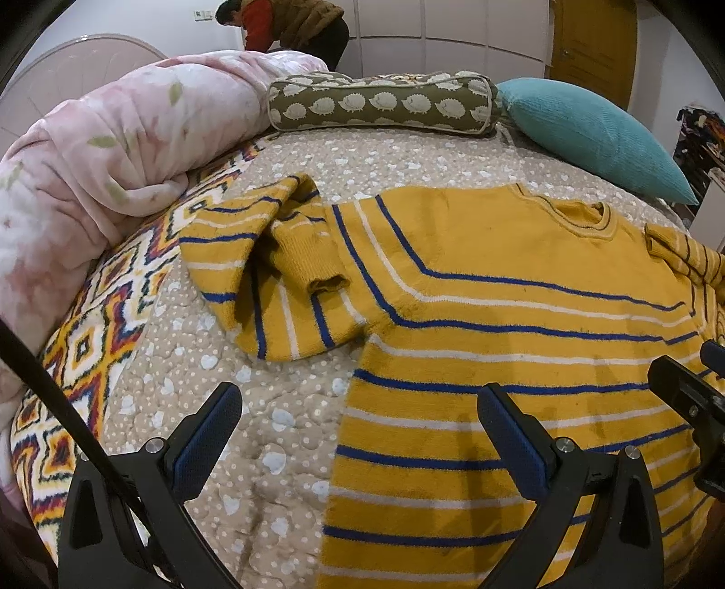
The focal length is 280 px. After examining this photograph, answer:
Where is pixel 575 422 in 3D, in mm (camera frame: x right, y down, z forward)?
(126, 69, 116)

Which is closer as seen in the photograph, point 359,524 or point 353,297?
point 359,524

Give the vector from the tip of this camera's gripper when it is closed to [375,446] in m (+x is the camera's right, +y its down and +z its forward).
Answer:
(0.008, 0.036, -0.004)

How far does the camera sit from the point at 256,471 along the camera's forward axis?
4.92 inches

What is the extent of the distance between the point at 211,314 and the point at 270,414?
0.310 ft

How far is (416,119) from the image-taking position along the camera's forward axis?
0.362 meters

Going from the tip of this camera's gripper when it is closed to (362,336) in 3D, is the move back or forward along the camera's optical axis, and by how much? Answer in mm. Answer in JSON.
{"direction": "forward", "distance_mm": 39}

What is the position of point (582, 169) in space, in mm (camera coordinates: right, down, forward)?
(365, -221, 309)

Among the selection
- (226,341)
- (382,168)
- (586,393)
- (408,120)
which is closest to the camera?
(586,393)

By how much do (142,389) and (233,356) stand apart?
0.085 meters

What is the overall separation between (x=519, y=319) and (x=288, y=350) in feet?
0.479

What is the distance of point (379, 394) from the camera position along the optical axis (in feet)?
0.469

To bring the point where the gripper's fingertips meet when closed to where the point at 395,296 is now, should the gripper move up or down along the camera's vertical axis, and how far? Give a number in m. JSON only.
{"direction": "up", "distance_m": 0.040}

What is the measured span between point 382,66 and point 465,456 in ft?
6.721

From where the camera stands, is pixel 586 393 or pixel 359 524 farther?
pixel 586 393

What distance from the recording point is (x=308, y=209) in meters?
0.214

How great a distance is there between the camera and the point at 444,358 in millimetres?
151

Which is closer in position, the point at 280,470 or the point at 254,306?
the point at 280,470

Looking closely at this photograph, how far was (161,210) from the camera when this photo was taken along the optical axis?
1.052 ft

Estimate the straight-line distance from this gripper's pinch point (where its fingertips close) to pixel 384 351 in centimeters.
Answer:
3.0

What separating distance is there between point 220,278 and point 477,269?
0.560 ft

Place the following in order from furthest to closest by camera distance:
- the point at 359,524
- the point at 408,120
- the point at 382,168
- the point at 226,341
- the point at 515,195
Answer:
the point at 408,120
the point at 382,168
the point at 515,195
the point at 226,341
the point at 359,524

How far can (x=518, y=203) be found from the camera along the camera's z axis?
0.224 metres

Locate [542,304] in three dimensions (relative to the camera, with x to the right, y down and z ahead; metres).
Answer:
(0.126, 0.000, 0.163)

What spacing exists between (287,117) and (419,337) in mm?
451

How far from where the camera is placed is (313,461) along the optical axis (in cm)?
12.9

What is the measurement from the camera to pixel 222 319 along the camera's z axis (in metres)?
0.151
